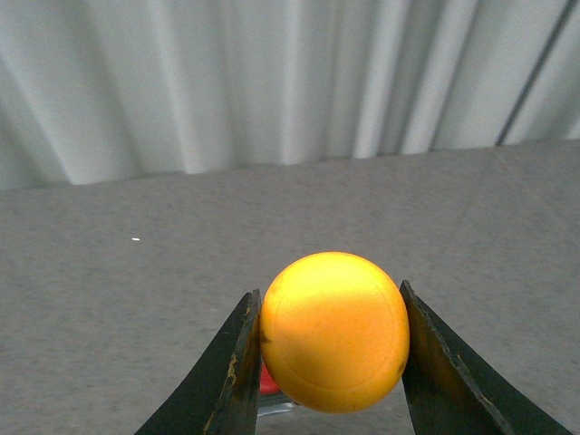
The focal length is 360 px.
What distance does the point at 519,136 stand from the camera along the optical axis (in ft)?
1.959

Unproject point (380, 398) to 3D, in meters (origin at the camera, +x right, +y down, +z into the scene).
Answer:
(0.021, 0.040, 0.083)

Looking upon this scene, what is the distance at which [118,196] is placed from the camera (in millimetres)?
492

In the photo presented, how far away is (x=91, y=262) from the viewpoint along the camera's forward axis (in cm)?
41.0

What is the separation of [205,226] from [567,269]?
0.432m

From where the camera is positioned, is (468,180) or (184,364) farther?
(468,180)

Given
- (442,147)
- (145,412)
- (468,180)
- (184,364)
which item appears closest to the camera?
(145,412)

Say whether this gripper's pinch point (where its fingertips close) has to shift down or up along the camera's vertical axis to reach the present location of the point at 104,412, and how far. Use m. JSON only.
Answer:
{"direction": "down", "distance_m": 0.140}

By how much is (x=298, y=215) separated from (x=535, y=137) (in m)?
0.447

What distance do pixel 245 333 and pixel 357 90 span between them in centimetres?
47.5

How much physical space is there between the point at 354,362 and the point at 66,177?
0.540 m

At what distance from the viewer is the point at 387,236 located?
44.8 cm

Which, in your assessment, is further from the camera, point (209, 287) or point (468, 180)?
point (468, 180)

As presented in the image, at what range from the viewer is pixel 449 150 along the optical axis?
59.0 cm

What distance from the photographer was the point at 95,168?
49.5 centimetres

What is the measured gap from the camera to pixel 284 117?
19.36 inches

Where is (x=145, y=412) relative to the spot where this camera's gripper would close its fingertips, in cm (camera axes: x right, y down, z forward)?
(-13.0, 14.0, 19.7)

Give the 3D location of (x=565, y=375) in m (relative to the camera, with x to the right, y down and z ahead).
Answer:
(0.250, 0.139, 0.326)

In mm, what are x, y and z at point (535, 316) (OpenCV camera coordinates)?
(253, 97, 369)

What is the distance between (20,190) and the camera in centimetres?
49.6

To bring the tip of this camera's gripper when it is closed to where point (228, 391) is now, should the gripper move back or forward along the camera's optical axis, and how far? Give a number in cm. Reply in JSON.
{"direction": "back", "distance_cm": 3.8}

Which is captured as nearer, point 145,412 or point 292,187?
point 145,412

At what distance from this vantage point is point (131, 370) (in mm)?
324

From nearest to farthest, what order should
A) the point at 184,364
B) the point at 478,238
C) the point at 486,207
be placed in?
the point at 184,364, the point at 478,238, the point at 486,207

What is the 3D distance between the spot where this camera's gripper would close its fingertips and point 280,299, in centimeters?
1.7

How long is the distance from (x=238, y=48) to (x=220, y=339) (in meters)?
0.423

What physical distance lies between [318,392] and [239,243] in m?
0.360
